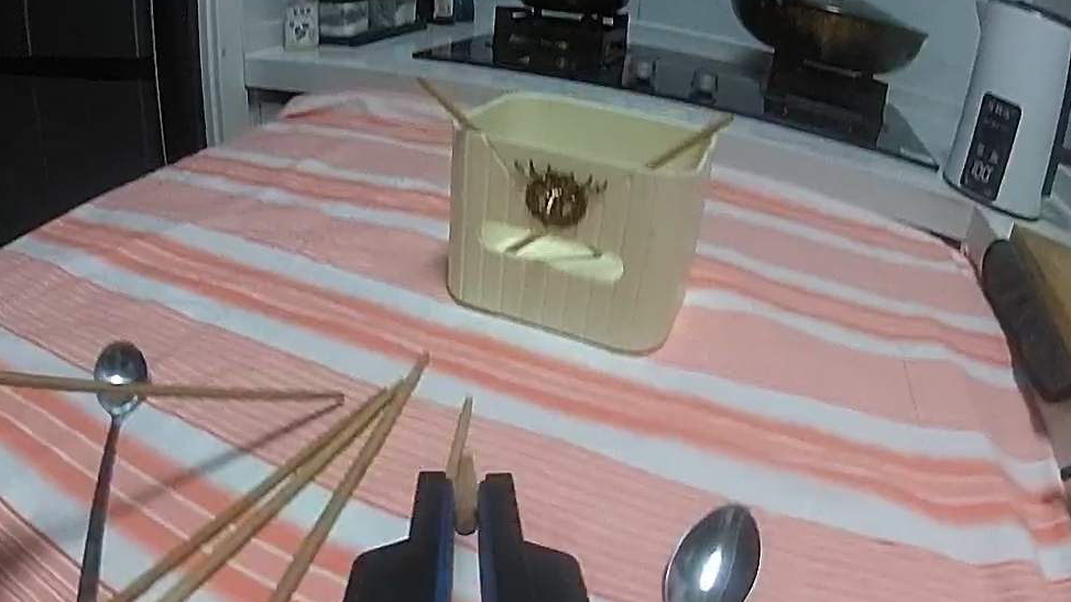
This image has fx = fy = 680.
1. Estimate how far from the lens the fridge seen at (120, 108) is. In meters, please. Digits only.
1.053
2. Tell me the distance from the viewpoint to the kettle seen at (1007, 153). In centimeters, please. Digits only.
55.1
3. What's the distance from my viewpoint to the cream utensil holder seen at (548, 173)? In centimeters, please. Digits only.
39.8
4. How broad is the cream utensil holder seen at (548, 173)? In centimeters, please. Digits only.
16.0
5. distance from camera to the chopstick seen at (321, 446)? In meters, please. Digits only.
0.345
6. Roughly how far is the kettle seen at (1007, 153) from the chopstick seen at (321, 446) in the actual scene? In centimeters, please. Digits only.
74.9
